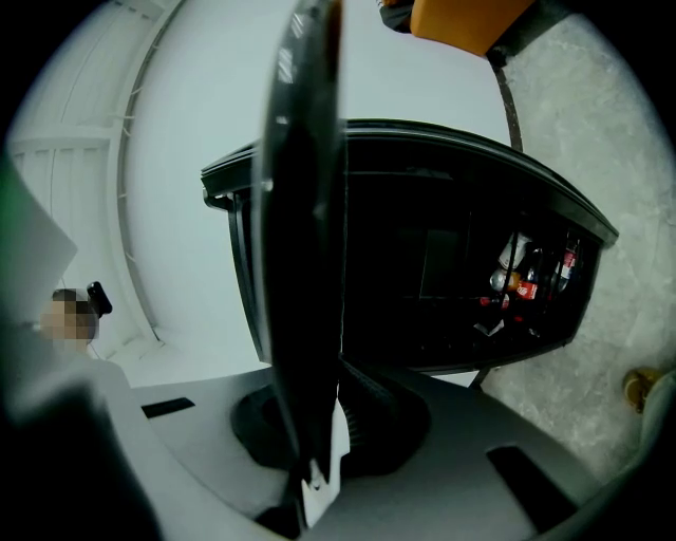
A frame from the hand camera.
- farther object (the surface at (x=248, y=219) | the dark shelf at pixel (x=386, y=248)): the dark shelf at pixel (x=386, y=248)
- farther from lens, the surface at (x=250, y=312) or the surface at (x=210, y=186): the surface at (x=250, y=312)
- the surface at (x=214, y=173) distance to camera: 16 cm
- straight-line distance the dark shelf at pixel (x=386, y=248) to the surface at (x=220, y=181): 45 cm
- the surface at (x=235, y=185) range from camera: 18 cm
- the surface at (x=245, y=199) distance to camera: 22 cm
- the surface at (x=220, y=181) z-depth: 17 cm
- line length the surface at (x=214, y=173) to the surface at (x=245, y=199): 6 cm
